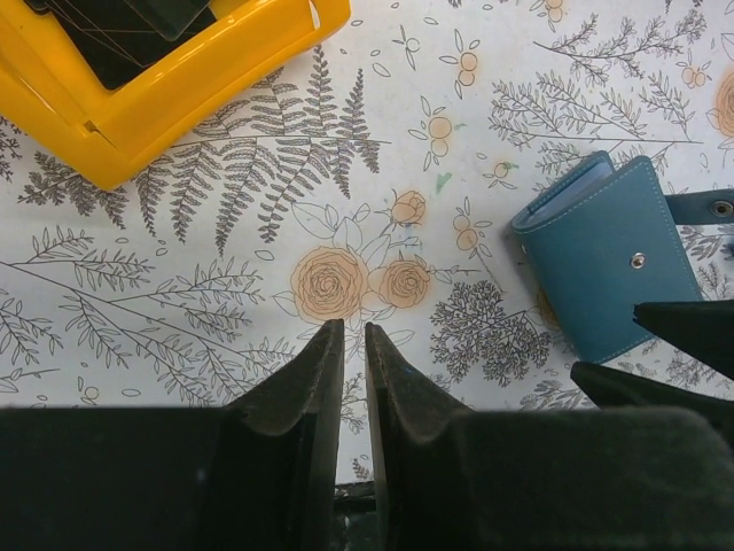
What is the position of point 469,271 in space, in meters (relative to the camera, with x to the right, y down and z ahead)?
(0.062, -0.004, 0.251)

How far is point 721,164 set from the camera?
0.291 metres

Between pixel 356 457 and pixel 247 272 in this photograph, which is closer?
pixel 247 272

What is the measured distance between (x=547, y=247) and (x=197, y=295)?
0.589 ft

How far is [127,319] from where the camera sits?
0.204m

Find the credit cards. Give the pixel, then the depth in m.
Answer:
(115, 46), 0.176 m

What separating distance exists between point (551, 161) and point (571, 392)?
0.481 feet

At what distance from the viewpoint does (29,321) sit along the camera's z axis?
0.633 ft

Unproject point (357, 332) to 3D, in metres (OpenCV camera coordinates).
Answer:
(-0.001, 0.028, 0.238)

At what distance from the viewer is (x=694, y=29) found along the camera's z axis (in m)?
0.266

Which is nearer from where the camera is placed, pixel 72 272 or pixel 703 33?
pixel 72 272

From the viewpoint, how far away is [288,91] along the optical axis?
8.15 inches

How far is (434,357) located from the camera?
25.4cm

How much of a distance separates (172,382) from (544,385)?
217mm

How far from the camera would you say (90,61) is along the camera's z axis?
177mm

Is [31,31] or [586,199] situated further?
[586,199]

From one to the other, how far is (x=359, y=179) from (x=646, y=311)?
155 mm

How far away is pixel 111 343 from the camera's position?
8.04 inches
